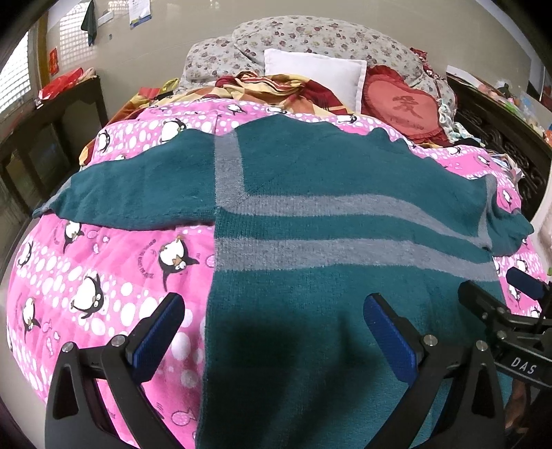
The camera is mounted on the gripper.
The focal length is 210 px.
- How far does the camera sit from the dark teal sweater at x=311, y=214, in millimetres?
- 218 millimetres
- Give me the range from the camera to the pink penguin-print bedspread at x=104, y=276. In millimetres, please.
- 164 millimetres
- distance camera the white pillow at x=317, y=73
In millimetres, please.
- 613 millimetres
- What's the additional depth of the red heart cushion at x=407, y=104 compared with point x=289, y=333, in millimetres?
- 446 millimetres
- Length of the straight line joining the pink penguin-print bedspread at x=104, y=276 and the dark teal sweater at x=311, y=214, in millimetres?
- 230 millimetres
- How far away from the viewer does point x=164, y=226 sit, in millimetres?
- 210 millimetres
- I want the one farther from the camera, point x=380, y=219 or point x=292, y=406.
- point x=380, y=219
